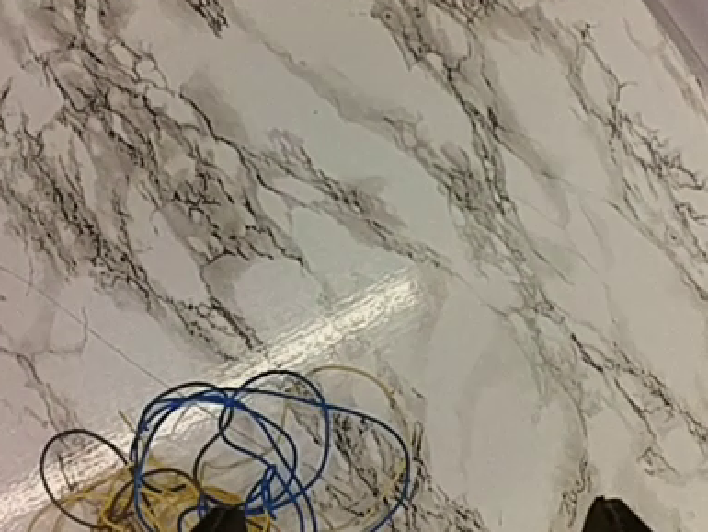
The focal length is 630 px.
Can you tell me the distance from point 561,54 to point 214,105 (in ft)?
0.79

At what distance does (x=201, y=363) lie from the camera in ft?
1.05

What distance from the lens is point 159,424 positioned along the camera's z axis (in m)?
0.31

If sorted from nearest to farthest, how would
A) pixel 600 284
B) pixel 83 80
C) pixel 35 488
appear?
pixel 35 488 < pixel 83 80 < pixel 600 284

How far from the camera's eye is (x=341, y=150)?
1.186 feet

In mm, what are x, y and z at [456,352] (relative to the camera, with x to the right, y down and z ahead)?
(56, 48, 345)

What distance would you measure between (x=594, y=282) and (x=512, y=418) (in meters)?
0.10

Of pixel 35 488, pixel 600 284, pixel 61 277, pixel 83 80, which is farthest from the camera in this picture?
pixel 600 284

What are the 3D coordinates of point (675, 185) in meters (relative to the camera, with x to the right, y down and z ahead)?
(0.225, -0.055, 0.402)

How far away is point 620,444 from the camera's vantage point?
0.35 m

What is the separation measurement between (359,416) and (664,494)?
200mm

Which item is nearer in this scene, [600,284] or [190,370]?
[190,370]

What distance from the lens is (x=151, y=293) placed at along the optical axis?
0.32m

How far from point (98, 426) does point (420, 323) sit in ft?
0.59

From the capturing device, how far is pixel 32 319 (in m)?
0.31

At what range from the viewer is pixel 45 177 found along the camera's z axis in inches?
12.78

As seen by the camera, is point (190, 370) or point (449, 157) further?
point (449, 157)

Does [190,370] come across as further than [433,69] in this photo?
No

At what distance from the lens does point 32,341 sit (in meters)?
0.30

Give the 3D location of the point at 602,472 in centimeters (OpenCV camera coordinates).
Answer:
(14.4, 12.4, 34.3)

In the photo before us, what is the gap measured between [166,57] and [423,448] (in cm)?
26.7

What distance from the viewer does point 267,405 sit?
0.32 metres

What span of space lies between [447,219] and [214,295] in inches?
5.46
